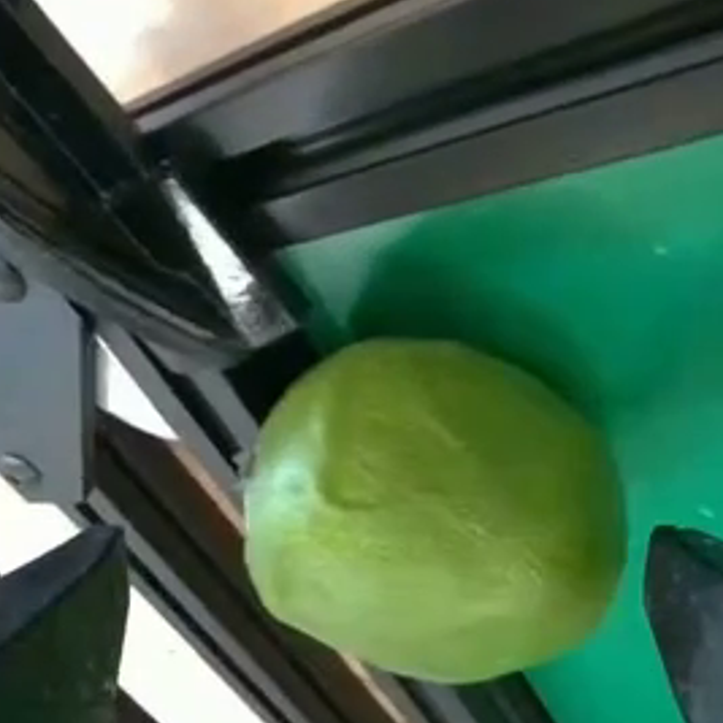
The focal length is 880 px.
Query: If the small round yellow-green fruit at pixel (437, 510) had to go to where the dark table-edge rail at pixel (358, 174) is, what would the move be in the camera's left/right, up/down and forward/back directions? (Unit: cm)
Result: left 1.0, then up 3.7, then back 0.8
Query: Does the small round yellow-green fruit at pixel (437, 510) measure less than 10 centimetres in width? Reply YES or NO.
Result: YES
